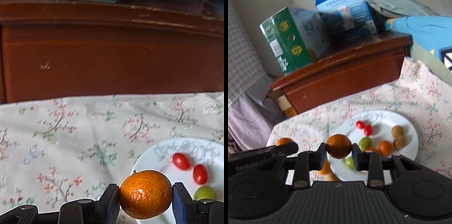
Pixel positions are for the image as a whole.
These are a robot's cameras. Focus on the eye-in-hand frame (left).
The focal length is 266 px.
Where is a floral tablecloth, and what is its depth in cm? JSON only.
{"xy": [12, 151], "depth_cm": 31.4}
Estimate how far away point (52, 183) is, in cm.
29.6
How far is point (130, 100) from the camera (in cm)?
43.7
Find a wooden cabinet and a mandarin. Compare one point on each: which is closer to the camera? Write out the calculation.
Wooden cabinet: at (125, 50), depth ≈ 38.1 cm
Mandarin: at (146, 193), depth ≈ 14.0 cm
Compare the depths: 14.0 < 38.1
Closer: mandarin
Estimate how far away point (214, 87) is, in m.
0.496
